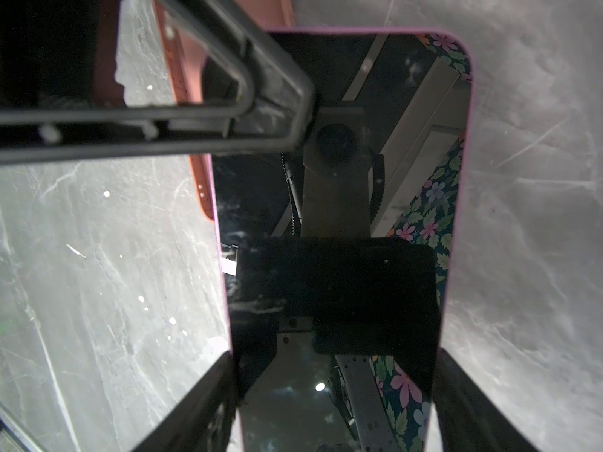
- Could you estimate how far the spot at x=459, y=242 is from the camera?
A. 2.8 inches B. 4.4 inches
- B
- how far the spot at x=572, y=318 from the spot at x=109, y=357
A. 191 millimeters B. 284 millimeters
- B
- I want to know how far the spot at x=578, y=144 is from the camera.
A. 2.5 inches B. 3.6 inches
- B
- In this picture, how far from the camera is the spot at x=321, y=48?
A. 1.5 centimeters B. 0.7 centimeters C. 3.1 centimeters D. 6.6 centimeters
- D
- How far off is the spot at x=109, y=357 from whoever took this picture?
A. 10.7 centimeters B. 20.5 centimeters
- B
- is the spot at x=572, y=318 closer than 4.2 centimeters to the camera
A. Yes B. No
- B
